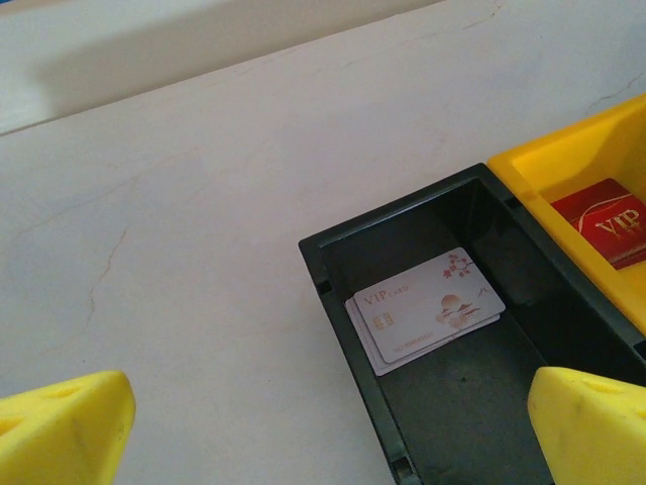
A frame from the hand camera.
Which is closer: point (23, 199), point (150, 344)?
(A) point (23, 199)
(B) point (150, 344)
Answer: B
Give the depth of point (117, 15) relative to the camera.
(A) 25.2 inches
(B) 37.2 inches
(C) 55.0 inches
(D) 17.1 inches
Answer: D
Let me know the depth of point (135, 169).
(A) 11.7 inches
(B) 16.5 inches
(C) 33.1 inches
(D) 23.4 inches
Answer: B
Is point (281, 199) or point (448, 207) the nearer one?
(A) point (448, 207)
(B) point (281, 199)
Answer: A
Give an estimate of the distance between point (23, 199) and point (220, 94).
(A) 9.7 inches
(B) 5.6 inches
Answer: A
